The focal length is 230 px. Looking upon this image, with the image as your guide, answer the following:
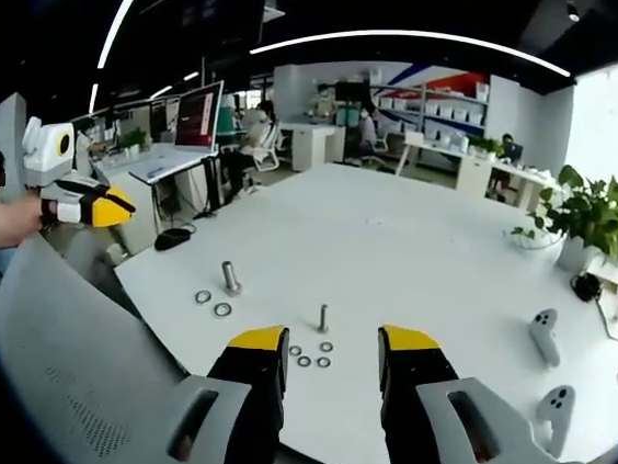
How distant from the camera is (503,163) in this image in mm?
2352

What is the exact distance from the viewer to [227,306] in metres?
0.378

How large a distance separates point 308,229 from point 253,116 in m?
2.534

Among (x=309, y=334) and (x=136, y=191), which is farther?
(x=136, y=191)

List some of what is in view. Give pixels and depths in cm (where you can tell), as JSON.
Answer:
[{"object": "thicker stud", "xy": [230, 279], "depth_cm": 38.8}, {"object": "white table", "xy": [415, 248], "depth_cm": 53.8}, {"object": "thin threaded stud", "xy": [323, 318], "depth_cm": 32.0}, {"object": "monitor", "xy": [201, 113], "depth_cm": 69.0}, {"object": "potted plant", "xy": [591, 217]}]

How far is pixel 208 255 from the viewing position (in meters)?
0.509

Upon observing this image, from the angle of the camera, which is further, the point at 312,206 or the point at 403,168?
the point at 403,168

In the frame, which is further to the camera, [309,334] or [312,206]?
[312,206]

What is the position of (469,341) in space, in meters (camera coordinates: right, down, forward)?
(0.264, 0.187, 0.286)

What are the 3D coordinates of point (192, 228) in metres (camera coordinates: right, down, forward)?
(-0.343, -0.008, 0.620)

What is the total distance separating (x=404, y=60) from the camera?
410.5 cm

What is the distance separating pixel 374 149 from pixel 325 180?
373.5 centimetres

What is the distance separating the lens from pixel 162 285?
16.07 inches

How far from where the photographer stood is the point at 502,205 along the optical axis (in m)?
0.831

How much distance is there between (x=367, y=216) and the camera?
2.259ft

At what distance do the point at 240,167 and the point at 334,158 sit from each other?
1923 mm

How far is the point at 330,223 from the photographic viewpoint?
0.648 metres

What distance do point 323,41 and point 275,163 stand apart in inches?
178.48
